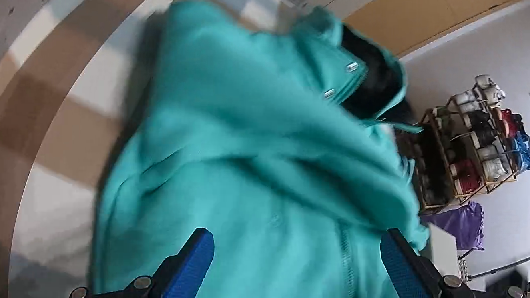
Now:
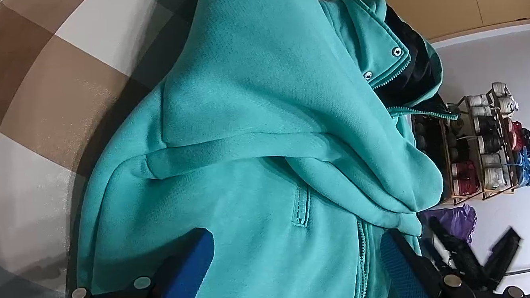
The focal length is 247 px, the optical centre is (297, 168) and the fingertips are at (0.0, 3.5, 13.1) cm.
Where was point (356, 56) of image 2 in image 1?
[316, 79]
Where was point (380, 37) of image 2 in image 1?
[333, 58]
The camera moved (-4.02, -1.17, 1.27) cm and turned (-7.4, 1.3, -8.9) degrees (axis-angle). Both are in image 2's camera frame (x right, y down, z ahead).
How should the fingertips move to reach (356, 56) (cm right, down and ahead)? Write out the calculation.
Same point in image 1: (316, 79)
Lens distortion: too large to triangulate
Depth ≈ 26.1 cm
Right of the camera ≈ 6.9 cm
Down from the camera ≈ -13.1 cm
From the fingertips = (right, down, depth) - fingertips = (6.9, -13.1, 26.1) - (0.0, 3.5, 13.1) = (6.9, -16.6, 13.0) cm
Between the fingers? no
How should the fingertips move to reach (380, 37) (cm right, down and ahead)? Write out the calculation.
Same point in image 1: (333, 58)
Lens distortion: too large to triangulate
Depth ≈ 24.8 cm
Right of the camera ≈ 9.8 cm
Down from the camera ≈ -15.5 cm
From the fingertips = (right, down, depth) - fingertips = (9.8, -15.5, 24.8) - (0.0, 3.5, 13.1) = (9.8, -19.0, 11.7) cm
Between the fingers? no
